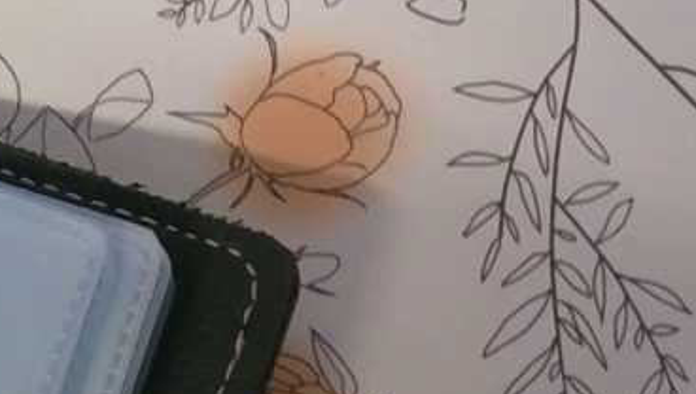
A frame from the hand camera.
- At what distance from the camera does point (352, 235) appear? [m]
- 0.098 m
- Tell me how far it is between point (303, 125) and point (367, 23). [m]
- 0.014 m
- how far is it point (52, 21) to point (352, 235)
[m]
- 0.046 m
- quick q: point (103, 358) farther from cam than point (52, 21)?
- no
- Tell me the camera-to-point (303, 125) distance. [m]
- 0.100 m
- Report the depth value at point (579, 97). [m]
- 0.098 m
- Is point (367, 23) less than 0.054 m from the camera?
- no
